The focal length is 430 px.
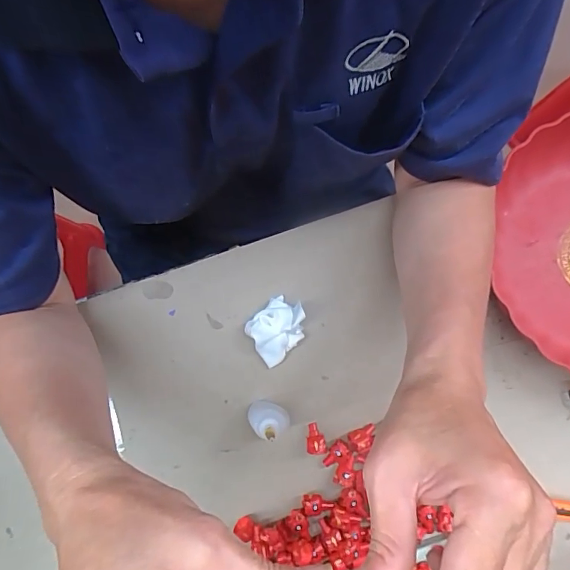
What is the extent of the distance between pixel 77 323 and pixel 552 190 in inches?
17.67

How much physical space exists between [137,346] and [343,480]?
21.2 centimetres

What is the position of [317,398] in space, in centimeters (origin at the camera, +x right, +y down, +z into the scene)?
(2.9, 10.1, 38.6)

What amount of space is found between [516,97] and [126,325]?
348 millimetres

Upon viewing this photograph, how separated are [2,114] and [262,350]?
24.3 centimetres

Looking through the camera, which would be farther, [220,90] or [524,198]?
[524,198]

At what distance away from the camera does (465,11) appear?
0.725ft

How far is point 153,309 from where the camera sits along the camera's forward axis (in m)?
0.40

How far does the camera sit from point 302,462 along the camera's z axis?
380 mm

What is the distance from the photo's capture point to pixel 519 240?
16.13 inches

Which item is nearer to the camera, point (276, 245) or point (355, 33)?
point (355, 33)

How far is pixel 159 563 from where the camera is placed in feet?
0.52

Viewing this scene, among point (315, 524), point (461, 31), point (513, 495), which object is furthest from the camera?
point (315, 524)

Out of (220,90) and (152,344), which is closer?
(220,90)

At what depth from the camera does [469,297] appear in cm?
26.0

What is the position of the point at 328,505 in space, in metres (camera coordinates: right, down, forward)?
(0.037, 0.187, 0.366)

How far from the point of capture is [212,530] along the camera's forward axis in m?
0.17

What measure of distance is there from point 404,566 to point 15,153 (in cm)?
28.3

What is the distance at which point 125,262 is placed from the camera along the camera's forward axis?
1.748 ft

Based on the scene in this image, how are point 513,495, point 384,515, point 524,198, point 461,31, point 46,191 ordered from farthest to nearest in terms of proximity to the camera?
1. point 524,198
2. point 46,191
3. point 461,31
4. point 384,515
5. point 513,495

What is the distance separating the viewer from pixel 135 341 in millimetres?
386

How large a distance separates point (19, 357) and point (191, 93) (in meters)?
0.20

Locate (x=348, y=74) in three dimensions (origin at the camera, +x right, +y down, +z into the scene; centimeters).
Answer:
(3.7, -12.2, 25.0)
